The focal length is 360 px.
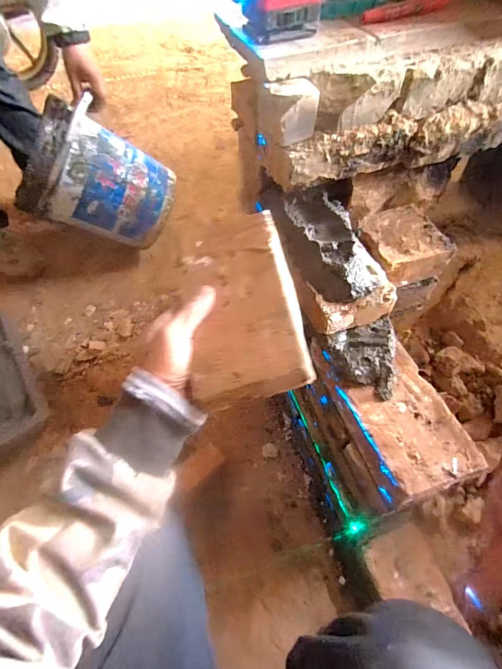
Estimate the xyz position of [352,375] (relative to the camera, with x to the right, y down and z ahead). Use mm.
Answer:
(127, 52, 444)

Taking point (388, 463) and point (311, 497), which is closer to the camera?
point (388, 463)

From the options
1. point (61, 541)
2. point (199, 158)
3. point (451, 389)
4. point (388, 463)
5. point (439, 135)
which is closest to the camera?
point (61, 541)

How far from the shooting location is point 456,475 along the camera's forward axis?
1.266 ft

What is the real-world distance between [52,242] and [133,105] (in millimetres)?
1042

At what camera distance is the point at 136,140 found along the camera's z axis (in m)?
1.541

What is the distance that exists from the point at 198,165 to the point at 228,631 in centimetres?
142.1

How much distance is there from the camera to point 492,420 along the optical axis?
2.485 feet

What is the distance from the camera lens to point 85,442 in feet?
0.958

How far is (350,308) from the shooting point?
452 mm

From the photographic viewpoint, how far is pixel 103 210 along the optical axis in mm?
920

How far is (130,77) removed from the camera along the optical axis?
1.966 meters

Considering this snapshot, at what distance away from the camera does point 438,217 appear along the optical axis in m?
0.816

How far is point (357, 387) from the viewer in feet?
1.468

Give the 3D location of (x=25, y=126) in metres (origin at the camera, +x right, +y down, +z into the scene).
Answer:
(-0.659, -0.608, 1.040)

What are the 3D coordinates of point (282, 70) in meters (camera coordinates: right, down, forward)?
(0.037, -0.306, 0.412)

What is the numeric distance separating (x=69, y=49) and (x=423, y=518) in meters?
1.168

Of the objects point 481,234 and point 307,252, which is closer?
point 307,252

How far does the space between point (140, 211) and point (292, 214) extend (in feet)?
1.901

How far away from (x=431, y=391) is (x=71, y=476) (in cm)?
40.4

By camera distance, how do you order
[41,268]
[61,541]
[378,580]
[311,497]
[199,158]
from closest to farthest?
[61,541], [378,580], [311,497], [41,268], [199,158]

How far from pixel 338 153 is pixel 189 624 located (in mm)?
571

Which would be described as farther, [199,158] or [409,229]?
[199,158]
